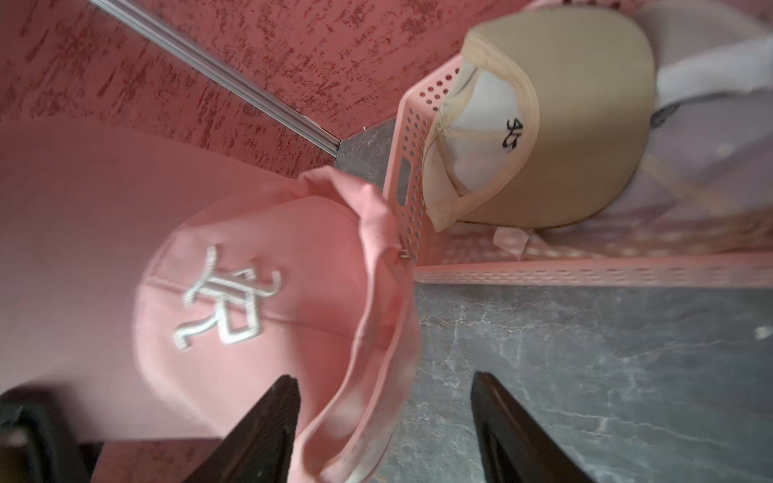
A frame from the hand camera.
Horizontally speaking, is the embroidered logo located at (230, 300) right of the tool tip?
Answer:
No.
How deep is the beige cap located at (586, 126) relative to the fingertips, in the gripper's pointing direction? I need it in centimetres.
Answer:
~19 centimetres.
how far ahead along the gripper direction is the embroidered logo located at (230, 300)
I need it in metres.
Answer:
~0.04 metres.
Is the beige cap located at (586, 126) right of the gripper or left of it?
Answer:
Right.
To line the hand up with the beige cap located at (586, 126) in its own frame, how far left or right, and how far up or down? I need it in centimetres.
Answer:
17 centimetres to the right, then 6 centimetres up.
